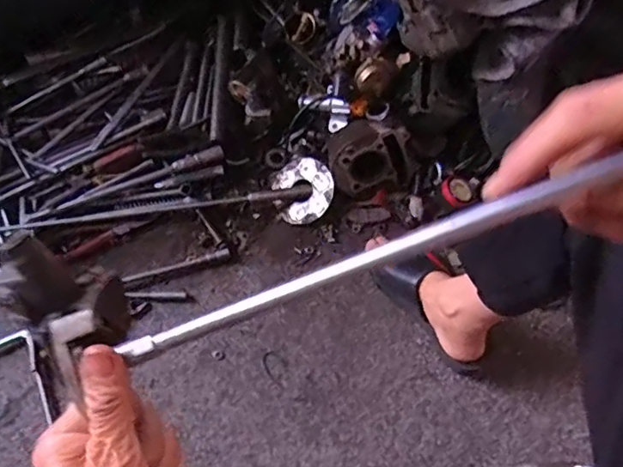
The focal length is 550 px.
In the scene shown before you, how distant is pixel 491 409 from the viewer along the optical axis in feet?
2.454

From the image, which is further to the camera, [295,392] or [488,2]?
[295,392]

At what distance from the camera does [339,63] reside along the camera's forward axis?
800 millimetres

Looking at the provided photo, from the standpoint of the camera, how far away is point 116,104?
92.5 centimetres

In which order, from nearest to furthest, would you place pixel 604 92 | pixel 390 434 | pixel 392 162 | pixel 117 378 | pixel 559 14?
pixel 604 92 < pixel 117 378 < pixel 559 14 < pixel 390 434 < pixel 392 162

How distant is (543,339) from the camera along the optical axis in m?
0.780

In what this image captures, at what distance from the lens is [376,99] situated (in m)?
0.817

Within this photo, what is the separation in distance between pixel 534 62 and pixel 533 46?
0.90 inches

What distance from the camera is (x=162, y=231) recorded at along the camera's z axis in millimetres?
879

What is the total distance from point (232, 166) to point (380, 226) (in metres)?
0.256

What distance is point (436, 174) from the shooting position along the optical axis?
2.776 ft

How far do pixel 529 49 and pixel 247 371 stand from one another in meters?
0.563

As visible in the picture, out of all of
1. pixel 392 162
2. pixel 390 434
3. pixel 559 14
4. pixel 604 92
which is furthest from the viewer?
pixel 392 162

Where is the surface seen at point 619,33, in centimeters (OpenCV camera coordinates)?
(53.6, -34.9, 95.1)

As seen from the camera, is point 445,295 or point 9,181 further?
point 9,181

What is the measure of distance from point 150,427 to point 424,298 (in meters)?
0.466

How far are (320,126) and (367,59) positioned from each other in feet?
0.528

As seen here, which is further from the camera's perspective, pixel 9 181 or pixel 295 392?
pixel 9 181

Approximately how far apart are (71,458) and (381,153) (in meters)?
0.634

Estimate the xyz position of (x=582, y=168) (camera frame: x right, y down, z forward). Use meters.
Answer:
(0.103, -0.025, 0.208)

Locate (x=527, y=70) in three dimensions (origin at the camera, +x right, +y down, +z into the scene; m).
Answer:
(0.276, -0.208, 0.699)

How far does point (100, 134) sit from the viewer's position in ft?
2.936

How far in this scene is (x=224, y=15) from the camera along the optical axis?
3.195ft
